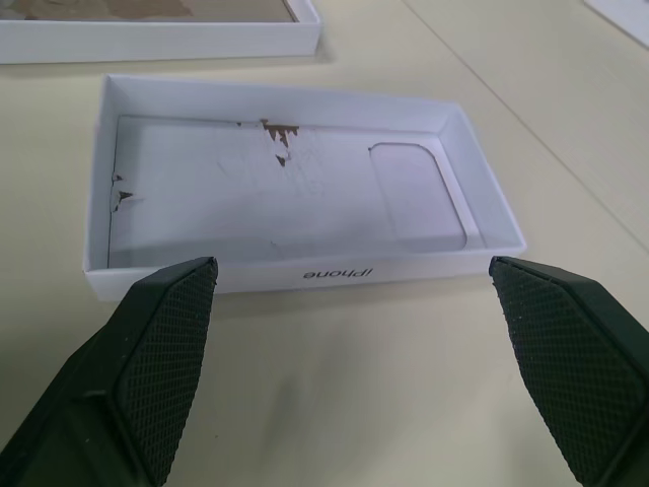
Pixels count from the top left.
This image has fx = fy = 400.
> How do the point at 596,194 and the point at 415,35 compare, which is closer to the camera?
The point at 596,194
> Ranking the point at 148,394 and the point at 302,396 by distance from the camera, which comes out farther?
The point at 302,396
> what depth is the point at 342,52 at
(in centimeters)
29.1 centimeters
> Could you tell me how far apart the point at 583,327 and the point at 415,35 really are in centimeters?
32.5 centimeters
